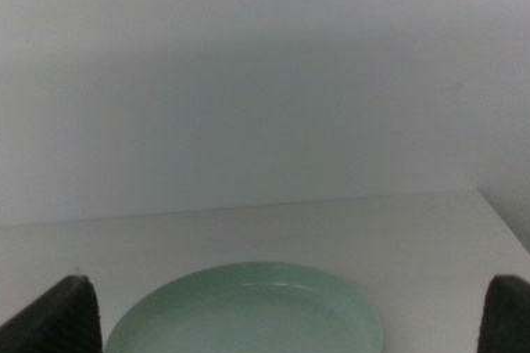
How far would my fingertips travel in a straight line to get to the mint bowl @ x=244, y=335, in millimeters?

351mm, roughly.

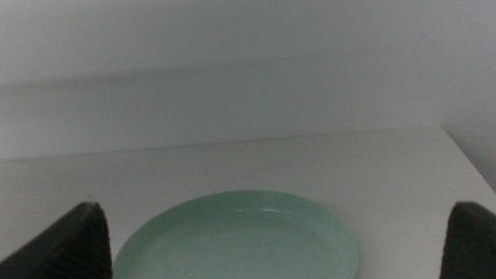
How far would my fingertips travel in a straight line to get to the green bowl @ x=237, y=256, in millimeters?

350mm, roughly.

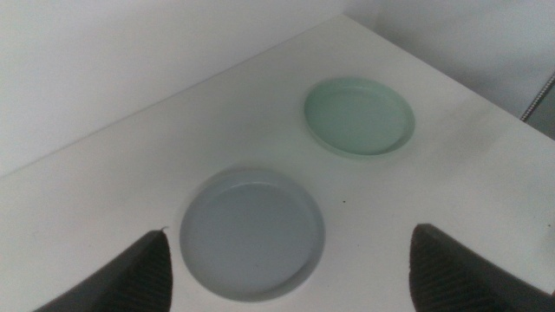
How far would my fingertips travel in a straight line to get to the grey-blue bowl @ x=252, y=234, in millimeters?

425mm, roughly.

